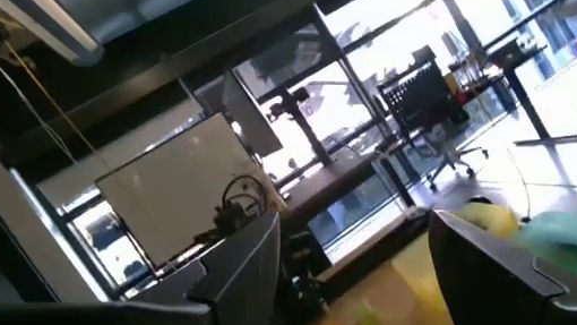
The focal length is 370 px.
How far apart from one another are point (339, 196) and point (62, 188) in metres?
3.159

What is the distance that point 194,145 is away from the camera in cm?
339.4

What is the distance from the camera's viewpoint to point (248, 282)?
0.074 m

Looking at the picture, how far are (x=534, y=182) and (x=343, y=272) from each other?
228.2cm

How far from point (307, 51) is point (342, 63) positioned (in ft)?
1.276

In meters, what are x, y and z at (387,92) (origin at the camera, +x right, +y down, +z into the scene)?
(0.760, -0.537, 2.747)

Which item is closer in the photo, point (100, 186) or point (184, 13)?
point (100, 186)

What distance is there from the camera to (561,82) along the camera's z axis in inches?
152.27

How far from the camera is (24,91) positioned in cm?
342.3

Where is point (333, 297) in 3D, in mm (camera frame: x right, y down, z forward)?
(98, 290, 783)

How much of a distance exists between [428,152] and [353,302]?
3.145 m

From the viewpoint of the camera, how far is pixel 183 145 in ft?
11.079

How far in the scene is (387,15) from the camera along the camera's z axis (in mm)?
3870

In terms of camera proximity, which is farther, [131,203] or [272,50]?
[272,50]

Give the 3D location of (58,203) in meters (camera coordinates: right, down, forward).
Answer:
(-2.072, 0.369, 3.502)

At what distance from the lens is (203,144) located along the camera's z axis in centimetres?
340.9

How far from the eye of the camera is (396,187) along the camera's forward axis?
309.4cm

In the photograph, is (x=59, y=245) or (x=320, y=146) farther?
(x=59, y=245)

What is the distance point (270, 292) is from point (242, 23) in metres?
3.888

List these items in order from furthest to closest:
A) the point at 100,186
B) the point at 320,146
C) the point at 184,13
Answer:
the point at 184,13
the point at 100,186
the point at 320,146

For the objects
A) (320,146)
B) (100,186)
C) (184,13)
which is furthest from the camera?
(184,13)

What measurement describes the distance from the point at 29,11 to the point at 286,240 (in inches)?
82.83

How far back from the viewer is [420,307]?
1.889ft
